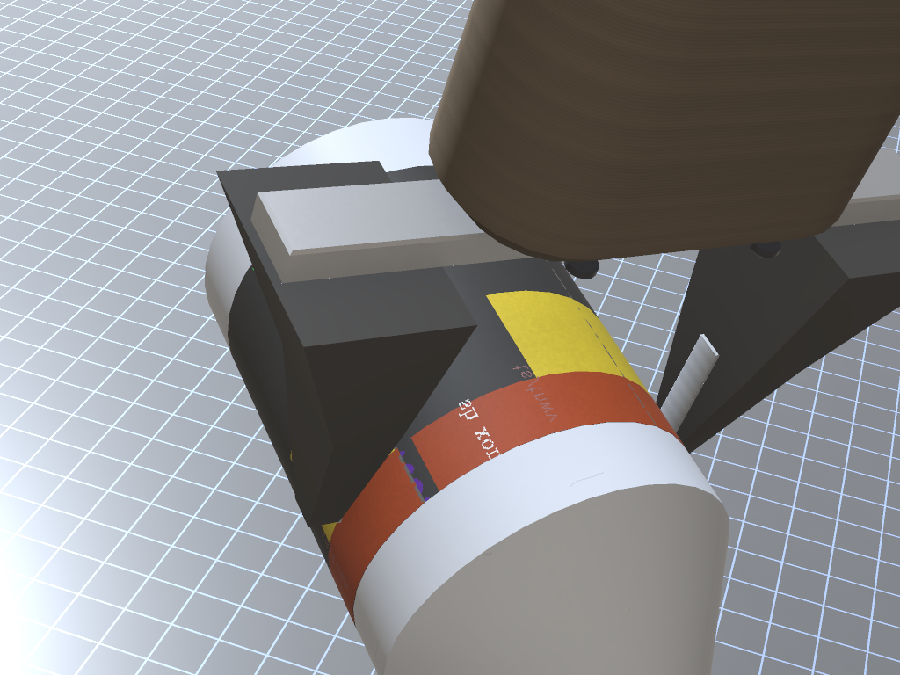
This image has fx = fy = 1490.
The point at [586, 359] is how far from the camera?
About 26.0 cm
Which one's nearer, the point at [739, 524] or the point at [851, 93]?
The point at [851, 93]
Is the point at [367, 317] less than 40 cm from the camera?
Yes
Does the point at [560, 577] sit beyond the 10 cm mark from the camera?
Yes
What is the depth value of the point at [503, 574]?
About 23.4 cm
Where along the depth axis is the point at [330, 179], counting from the camera?
About 22.0 cm
